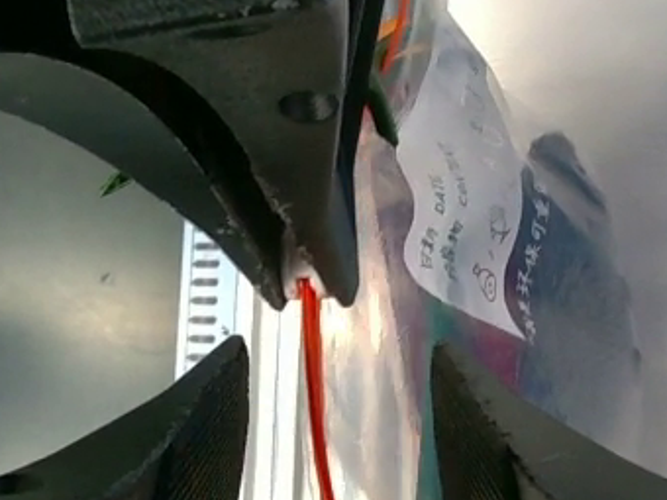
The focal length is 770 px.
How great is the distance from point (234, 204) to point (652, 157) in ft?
0.970

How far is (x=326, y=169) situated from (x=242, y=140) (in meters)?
0.018

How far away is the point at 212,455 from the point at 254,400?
1.123ft

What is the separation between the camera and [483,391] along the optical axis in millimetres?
97

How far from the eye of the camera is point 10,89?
99mm

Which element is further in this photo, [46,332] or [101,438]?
[46,332]

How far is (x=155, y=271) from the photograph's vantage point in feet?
1.571

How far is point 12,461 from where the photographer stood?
0.235 feet

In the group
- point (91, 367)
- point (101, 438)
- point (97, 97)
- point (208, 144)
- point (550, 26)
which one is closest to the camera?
point (101, 438)

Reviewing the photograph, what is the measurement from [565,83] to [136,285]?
0.923 feet

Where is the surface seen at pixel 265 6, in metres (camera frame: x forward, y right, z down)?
(0.076, -0.007, -0.024)

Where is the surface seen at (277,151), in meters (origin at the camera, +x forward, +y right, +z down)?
(0.119, -0.009, -0.015)

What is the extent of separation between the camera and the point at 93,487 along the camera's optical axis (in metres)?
0.061

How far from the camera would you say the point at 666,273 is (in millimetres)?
366

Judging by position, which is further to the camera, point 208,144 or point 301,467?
point 301,467

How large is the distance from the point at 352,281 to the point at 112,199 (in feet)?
1.151

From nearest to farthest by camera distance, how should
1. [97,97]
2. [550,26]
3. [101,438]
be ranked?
[101,438], [97,97], [550,26]

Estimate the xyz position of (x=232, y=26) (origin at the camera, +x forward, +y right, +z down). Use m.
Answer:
(0.080, -0.011, -0.023)

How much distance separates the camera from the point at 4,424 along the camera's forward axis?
513 millimetres

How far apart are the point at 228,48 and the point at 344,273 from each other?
0.299ft

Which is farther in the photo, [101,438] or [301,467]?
[301,467]

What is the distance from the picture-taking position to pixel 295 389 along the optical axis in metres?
0.438

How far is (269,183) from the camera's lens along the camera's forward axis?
0.425ft
